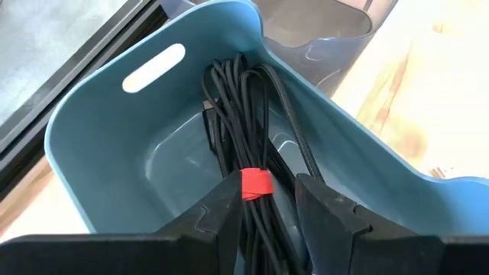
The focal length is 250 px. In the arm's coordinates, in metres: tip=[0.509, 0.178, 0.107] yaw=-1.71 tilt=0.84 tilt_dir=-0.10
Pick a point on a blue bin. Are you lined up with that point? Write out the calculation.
Blue bin: at (115, 114)
Going straight down, the gripper lands at: (266, 210)
Offset right in the picture ≈ -0.101 m
Offset up in the picture ≈ 0.061 m
Picture right, in the arm's axes = (cos(yaw), sin(yaw)) = (cos(-1.71), sin(-1.71)) = (-0.139, -0.990)
Picture up, in the arm's axes = (-sin(yaw), cos(yaw)) = (0.990, -0.139)
Move = offset right × picture right + offset up × picture up = -0.101 × (-0.139, -0.990) + 0.061 × (0.990, -0.139) = (0.074, 0.092) m
Target = tip + move = (0.509, 0.178) + (0.074, 0.092) = (0.583, 0.270) m
Distance to move = √(0.074² + 0.092²) = 0.118 m
Lined up (within 0.02 m)? 0.118 ≥ 0.02, so no
